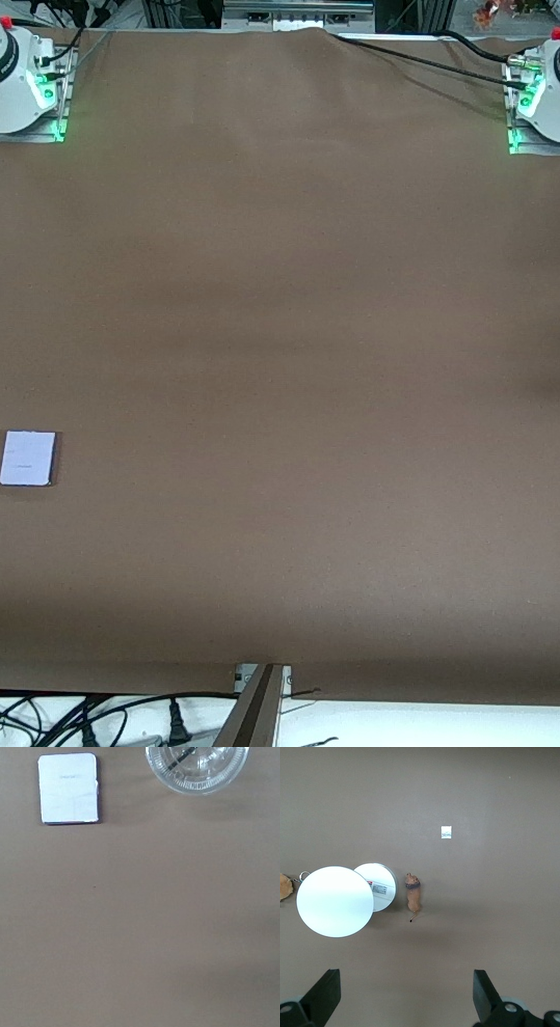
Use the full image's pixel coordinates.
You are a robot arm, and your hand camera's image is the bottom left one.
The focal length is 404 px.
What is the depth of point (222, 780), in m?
0.387
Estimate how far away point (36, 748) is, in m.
0.523
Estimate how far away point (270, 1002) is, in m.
0.580
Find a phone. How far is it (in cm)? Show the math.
Pixel: (67, 787)
Edge pixels: (67, 753), (70, 823)
Apparent size = sqrt((70 - 67)**2 + (823 - 753)**2) = 70 px
Real size ~ 8.7 cm
Distance from the camera = focal length * real size / apparent size = 404 * 8.7 / 70 = 50.2 cm
